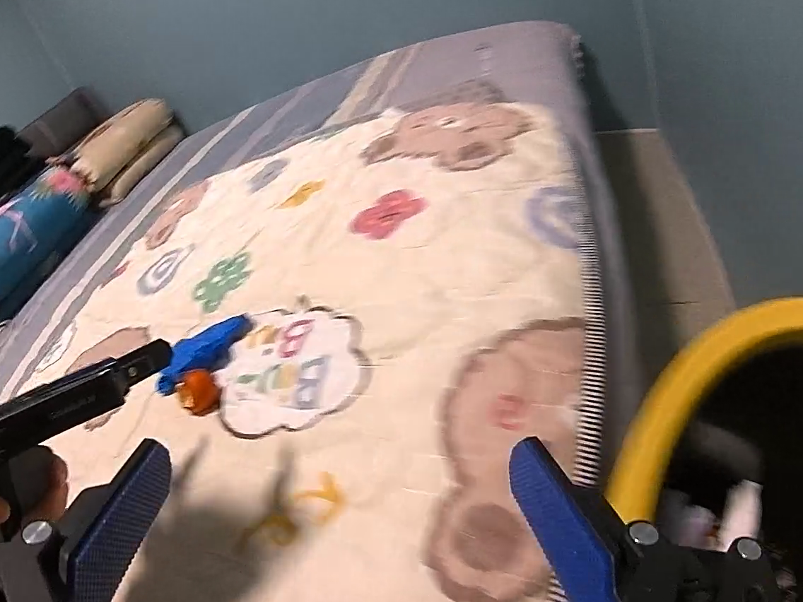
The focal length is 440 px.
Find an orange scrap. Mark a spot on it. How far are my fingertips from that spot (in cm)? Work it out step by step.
Where the fingertips would meet: pixel (346, 439), depth: about 12.9 cm
Orange scrap: pixel (197, 392), depth: about 38.1 cm
Ahead = object depth - fingertip depth = 38.1 - 12.9 = 25.2 cm
Right of the fingertips: about -13.4 cm
Down from the fingertips: about 3.1 cm
Distance = sqrt(ahead^2 + right^2 + down^2) = sqrt(25.2^2 + (-13.4)^2 + 3.1^2) = 28.7 cm
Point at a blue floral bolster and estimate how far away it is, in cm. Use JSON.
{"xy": [20, 228], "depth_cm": 122.6}
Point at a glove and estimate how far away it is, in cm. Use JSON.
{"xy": [201, 348], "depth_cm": 41.3}
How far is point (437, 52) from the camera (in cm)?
108.7
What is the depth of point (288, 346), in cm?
39.1
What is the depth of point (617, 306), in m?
0.322
